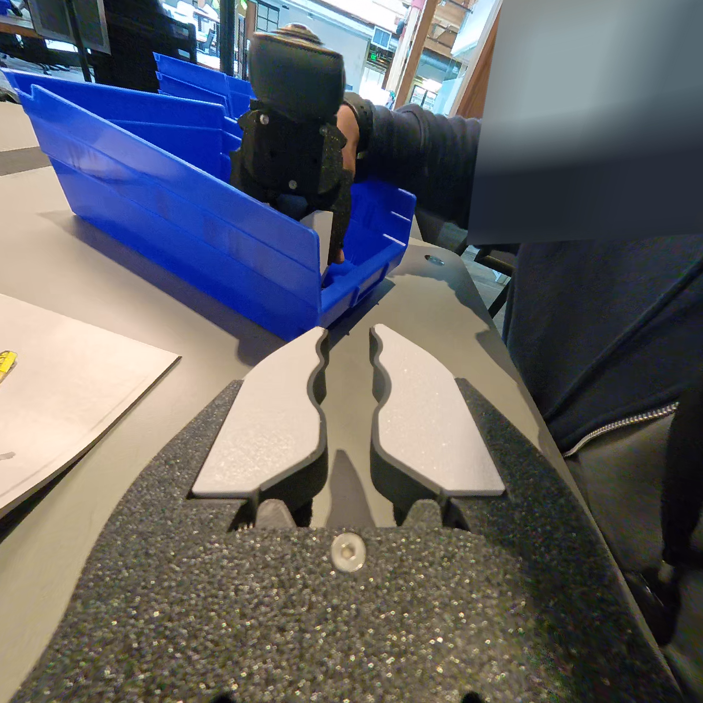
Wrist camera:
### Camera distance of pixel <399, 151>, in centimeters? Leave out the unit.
29.6

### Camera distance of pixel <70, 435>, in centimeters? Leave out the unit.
14.7

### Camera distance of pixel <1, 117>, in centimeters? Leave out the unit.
40.0

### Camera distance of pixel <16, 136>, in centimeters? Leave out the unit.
37.3

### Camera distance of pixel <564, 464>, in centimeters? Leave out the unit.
23.9

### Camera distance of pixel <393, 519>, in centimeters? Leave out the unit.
16.9

